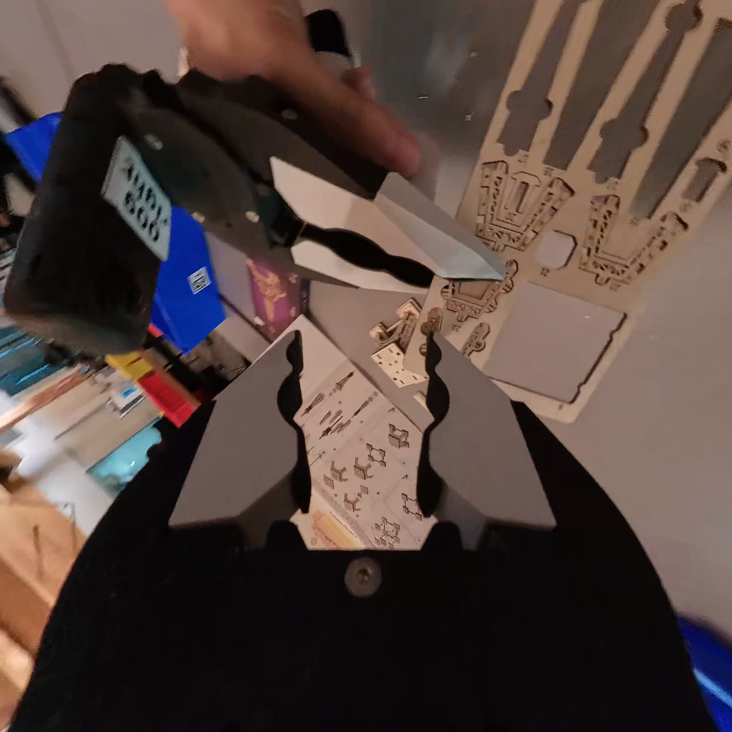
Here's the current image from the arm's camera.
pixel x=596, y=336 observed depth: 153 millimeters
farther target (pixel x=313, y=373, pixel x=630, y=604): pixel x=313, y=373
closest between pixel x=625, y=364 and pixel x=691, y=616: pixel x=625, y=364
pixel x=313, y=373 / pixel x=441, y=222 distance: 333 millimeters
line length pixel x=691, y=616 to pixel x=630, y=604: 497 millimeters
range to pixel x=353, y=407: 431 millimeters
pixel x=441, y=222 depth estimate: 120 millimeters
